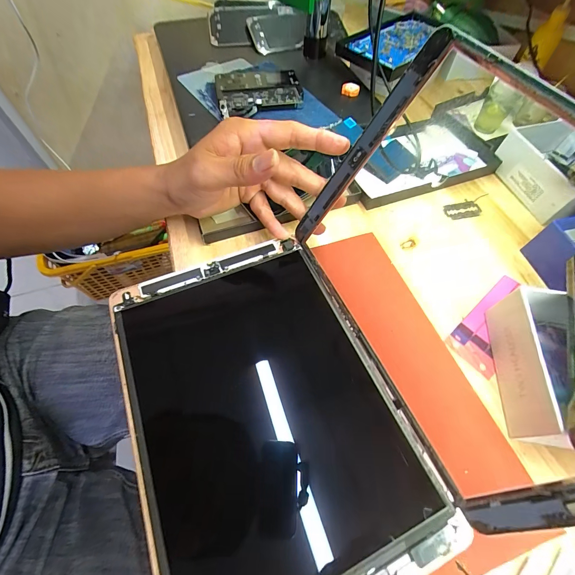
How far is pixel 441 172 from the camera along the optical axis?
32.8cm

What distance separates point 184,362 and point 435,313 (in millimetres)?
1072

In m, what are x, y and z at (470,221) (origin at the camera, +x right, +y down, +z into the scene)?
(0.191, -0.068, 0.306)

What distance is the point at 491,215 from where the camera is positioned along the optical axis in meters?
0.311

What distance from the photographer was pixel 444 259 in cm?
28.5

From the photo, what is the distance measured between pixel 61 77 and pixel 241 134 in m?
0.601

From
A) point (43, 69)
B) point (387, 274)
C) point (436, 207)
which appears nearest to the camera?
point (387, 274)

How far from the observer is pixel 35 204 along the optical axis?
265 millimetres

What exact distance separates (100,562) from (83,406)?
156mm

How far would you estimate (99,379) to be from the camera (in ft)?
1.098

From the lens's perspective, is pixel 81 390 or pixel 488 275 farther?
pixel 81 390

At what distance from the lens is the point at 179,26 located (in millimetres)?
447

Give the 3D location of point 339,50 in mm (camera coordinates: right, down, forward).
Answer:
(66, -297, 367)

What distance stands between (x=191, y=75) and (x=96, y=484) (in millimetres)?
528

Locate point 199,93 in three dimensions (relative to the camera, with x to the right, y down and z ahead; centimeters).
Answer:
(-10.9, -24.2, 36.6)

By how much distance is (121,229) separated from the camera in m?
0.287

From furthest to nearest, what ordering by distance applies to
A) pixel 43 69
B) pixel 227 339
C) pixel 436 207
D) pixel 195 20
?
pixel 227 339 → pixel 43 69 → pixel 195 20 → pixel 436 207

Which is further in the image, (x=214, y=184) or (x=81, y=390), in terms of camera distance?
(x=81, y=390)

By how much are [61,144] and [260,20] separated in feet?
1.646

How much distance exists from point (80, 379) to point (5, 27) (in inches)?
22.49

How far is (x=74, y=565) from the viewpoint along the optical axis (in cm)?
29.3

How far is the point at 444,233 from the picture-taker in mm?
300
